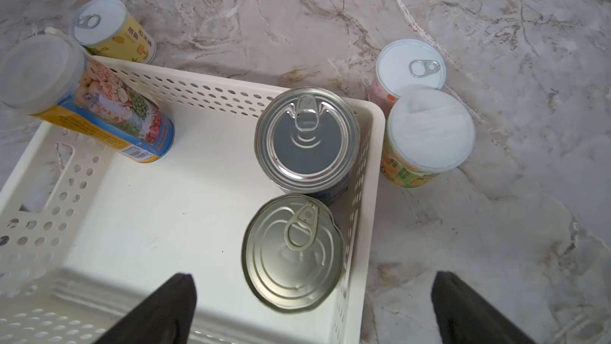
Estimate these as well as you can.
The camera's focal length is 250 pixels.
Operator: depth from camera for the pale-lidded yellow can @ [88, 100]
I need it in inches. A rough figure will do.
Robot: 9
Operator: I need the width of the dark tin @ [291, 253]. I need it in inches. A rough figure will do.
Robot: 3
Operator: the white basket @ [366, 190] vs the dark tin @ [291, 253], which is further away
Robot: white basket
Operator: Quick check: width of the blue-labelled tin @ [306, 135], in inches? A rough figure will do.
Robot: 3
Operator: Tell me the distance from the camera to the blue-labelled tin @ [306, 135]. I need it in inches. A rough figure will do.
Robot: 8
